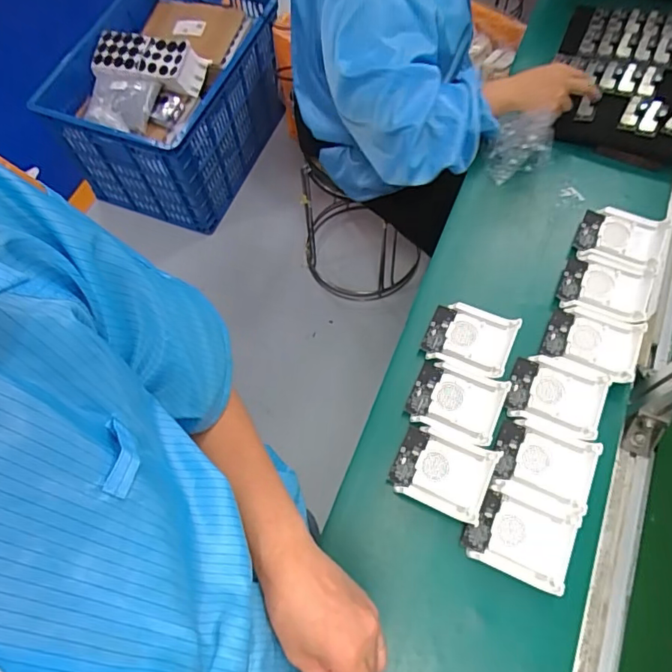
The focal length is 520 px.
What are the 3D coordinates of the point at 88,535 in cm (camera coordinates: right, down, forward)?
(-10.6, 8.5, 22.3)

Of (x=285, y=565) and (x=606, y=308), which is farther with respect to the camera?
(x=606, y=308)

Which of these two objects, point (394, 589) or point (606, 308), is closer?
point (394, 589)

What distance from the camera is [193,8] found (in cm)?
183.7

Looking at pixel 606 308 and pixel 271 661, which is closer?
pixel 271 661

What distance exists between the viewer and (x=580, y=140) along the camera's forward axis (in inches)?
34.90

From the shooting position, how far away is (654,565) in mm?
686

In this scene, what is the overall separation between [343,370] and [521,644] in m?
1.004

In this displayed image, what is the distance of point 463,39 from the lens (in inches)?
35.44

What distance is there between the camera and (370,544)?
621 mm

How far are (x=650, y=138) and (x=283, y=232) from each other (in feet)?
3.804

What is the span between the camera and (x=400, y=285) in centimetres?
163.8

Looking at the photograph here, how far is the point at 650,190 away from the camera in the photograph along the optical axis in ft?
2.768

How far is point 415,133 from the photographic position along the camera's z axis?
0.819m

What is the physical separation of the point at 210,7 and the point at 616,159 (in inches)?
60.29

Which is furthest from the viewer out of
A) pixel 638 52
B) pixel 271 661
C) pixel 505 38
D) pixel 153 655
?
pixel 505 38

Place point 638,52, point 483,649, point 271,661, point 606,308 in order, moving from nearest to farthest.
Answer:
point 271,661 → point 483,649 → point 606,308 → point 638,52

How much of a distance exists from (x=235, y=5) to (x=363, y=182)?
1.107m

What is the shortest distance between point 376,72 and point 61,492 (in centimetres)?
76.7

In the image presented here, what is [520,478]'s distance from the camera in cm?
62.7

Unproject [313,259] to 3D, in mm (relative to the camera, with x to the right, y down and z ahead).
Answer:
(-71, -248, 1679)

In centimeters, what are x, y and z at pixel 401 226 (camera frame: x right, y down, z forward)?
(15.1, -25.3, 120.1)

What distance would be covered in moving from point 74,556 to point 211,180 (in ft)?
5.290
